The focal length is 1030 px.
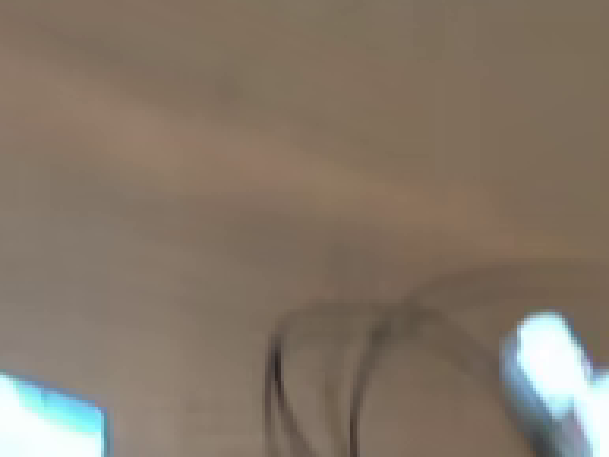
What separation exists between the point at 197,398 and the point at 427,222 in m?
0.286

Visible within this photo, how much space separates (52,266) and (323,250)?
212 millimetres

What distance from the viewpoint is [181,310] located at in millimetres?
630

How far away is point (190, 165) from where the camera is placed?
2.320 feet

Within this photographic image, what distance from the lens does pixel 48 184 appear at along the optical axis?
62.9 cm

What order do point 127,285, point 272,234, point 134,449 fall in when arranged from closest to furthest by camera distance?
point 134,449, point 127,285, point 272,234

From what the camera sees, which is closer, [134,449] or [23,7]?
[134,449]

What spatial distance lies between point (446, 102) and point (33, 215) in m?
0.331

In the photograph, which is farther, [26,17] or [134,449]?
[26,17]

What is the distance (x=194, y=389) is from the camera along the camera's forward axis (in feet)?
1.975

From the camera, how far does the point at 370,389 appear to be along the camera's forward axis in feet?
2.243

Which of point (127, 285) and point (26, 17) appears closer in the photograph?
point (127, 285)

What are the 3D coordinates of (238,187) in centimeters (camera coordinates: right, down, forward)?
(-4.8, -2.7, 71.9)

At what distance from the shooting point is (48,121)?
657 mm

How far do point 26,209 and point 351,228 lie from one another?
0.252m

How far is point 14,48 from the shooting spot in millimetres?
675

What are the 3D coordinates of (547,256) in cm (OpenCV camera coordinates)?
(19.8, 2.6, 87.9)

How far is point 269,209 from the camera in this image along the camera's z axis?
0.725 metres

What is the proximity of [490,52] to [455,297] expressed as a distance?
17.8cm

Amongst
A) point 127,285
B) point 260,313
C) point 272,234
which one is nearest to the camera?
point 127,285

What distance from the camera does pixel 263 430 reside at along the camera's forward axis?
61.4 centimetres

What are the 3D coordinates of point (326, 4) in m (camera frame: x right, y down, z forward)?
(0.012, -0.145, 0.697)

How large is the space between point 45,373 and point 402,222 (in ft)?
1.104
